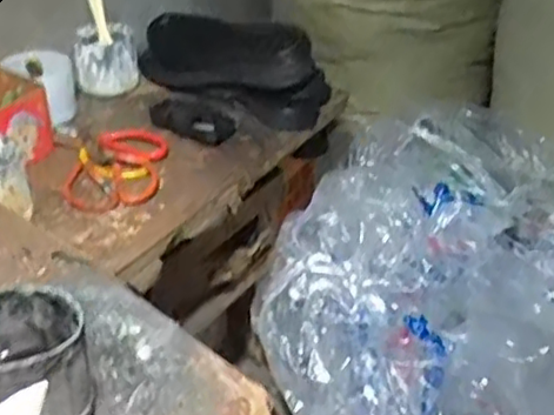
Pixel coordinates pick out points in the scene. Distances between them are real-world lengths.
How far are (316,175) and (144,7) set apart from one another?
43.1cm

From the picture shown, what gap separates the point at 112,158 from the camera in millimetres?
927

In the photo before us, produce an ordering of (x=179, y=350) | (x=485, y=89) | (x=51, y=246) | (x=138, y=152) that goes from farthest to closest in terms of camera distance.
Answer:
(x=485, y=89) > (x=138, y=152) > (x=51, y=246) > (x=179, y=350)

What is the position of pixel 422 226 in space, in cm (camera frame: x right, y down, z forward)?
(22.1, 2.8, 109.9)

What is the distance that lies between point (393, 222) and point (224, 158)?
0.297m

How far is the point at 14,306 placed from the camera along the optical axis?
0.535 metres

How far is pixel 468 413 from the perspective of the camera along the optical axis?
110.1 cm

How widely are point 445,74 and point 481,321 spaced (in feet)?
1.885

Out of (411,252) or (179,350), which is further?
(411,252)

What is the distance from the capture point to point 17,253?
71.4cm

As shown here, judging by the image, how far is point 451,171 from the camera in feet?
3.922

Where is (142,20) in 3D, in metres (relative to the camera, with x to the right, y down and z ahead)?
(-0.229, -0.320, 1.268)

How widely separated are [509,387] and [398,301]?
0.215m

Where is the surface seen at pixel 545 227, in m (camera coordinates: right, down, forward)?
(0.494, 0.037, 1.328)

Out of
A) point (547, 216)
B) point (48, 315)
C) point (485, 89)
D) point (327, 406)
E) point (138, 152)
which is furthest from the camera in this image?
point (485, 89)

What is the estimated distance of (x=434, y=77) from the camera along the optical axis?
145.4 centimetres

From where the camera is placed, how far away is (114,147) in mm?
944

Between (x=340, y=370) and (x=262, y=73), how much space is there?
46.5 centimetres

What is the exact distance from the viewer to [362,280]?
1089 millimetres

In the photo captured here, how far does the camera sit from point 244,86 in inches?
43.46

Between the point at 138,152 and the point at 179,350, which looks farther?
the point at 138,152

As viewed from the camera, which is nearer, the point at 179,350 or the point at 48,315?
the point at 48,315

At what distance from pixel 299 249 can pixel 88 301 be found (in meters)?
0.548
